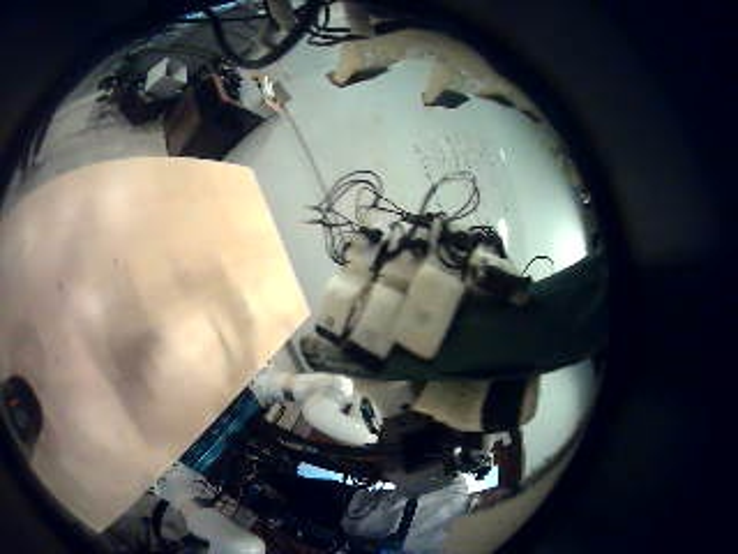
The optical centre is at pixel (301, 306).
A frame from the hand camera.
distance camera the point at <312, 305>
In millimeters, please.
1374 mm
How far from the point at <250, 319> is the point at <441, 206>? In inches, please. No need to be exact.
45 in
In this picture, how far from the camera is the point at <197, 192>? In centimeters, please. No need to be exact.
42 cm
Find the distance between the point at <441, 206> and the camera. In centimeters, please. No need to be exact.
70 cm
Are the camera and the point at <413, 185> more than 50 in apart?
no
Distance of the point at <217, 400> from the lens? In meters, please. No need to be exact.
0.40 m
